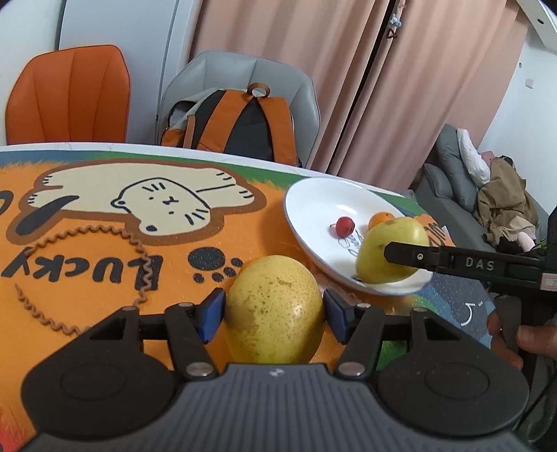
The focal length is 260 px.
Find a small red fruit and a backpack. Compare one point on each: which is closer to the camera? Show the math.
Small red fruit: pixel (345, 226), depth ~ 31.9 cm
Backpack: pixel (229, 121), depth ~ 61.8 cm
Depths: 31.9 < 61.8
Answer: small red fruit
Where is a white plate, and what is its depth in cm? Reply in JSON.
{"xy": [316, 201], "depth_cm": 35.0}
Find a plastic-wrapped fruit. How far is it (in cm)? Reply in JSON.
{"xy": [374, 269], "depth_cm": 22.5}
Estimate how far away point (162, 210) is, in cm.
28.4
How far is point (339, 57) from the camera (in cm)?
122.3
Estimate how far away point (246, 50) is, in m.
1.14
